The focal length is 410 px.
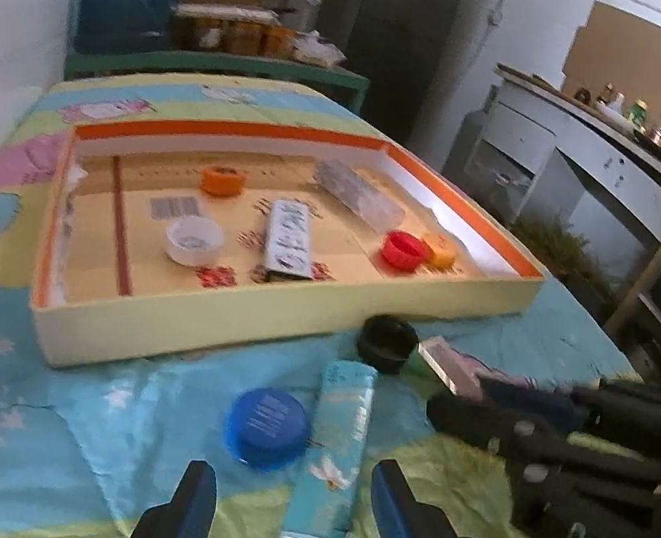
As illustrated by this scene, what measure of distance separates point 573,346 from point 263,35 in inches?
42.52

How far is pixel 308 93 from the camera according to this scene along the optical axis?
28.99 inches

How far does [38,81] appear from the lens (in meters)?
0.468

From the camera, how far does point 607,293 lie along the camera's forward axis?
1143 mm

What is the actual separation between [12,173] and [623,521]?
1.338 ft

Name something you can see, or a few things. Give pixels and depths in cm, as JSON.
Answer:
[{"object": "teal box", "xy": [335, 439], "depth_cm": 13.9}, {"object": "blue cap", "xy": [266, 426], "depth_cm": 13.2}]

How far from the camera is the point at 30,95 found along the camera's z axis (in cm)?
43.1

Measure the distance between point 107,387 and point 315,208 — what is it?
7.67 inches

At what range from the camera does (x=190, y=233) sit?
21.6 cm

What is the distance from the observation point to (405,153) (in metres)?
0.397

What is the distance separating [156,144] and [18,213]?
132 millimetres

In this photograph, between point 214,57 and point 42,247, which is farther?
point 214,57

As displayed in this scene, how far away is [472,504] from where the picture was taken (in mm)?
141

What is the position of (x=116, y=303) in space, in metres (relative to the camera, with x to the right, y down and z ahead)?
(-0.074, 0.009, 0.129)

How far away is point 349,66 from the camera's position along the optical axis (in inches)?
77.43

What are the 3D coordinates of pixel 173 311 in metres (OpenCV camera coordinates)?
(-0.058, 0.014, 0.143)

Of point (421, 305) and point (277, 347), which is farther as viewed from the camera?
point (421, 305)

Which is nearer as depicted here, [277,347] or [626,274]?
[277,347]
